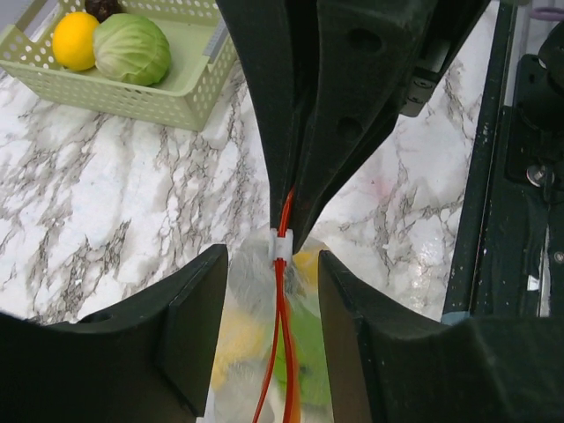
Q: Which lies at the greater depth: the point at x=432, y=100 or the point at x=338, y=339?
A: the point at x=432, y=100
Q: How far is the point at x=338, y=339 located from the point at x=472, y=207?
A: about 375 mm
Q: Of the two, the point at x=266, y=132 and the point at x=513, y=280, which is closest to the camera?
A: the point at x=266, y=132
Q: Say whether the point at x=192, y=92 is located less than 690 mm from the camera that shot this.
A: yes
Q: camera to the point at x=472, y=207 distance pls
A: about 400 mm
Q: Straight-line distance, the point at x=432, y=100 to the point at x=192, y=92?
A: about 311 mm
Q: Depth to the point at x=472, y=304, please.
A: about 362 mm
